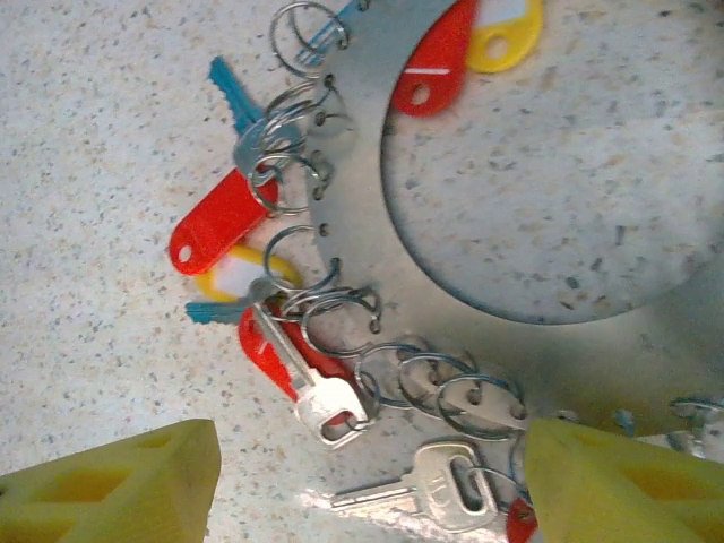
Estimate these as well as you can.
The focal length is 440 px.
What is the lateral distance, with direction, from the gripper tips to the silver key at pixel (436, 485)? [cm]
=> right: 1.9
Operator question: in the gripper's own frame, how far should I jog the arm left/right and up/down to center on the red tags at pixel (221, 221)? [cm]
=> left: 5.1, up: 2.2
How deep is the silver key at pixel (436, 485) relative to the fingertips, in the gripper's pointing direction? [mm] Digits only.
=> 19
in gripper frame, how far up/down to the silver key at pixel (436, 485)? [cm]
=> down: 3.8
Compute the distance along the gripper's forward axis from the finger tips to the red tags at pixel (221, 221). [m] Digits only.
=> 0.077
